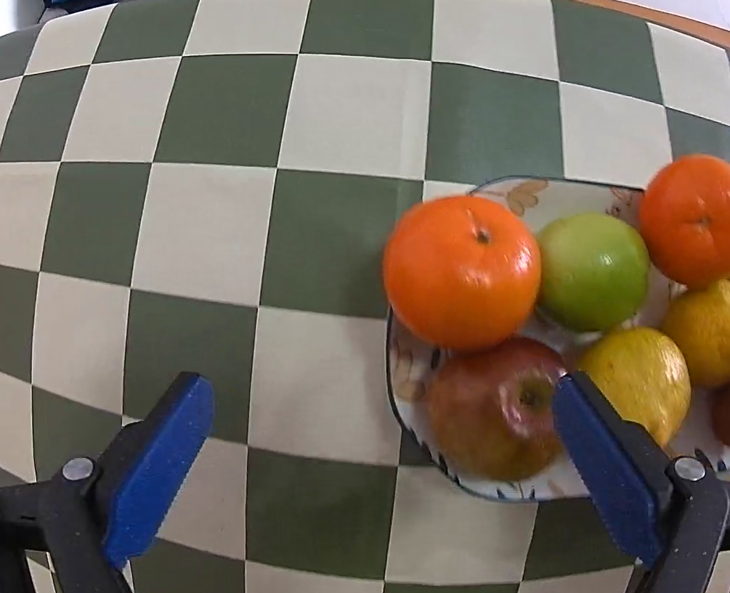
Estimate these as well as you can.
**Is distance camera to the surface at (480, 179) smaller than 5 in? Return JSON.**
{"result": false}

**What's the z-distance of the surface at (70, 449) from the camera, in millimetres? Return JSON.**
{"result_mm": 228}

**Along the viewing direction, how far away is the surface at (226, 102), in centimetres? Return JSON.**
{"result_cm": 23.6}

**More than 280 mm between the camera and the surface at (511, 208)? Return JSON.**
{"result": false}

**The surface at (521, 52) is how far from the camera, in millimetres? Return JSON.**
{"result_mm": 230}

